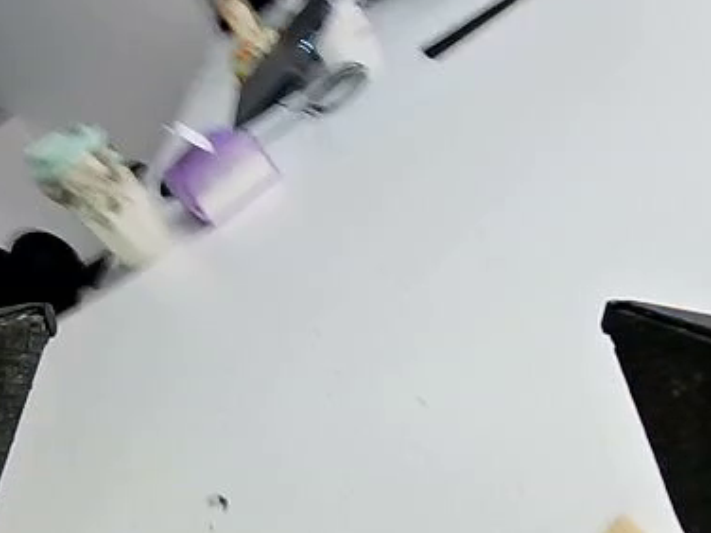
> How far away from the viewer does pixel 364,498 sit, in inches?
10.0 inches
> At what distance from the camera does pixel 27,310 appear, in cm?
8.7 centimetres
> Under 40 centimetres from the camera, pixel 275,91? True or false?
False
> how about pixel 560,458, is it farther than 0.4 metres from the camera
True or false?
False
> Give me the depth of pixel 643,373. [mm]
88 millimetres
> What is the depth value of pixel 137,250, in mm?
608 millimetres
